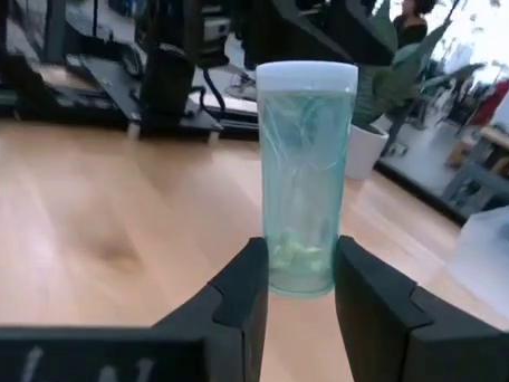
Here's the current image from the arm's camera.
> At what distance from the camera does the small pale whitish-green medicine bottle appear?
0.098 metres
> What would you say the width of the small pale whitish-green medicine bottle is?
0.023 metres
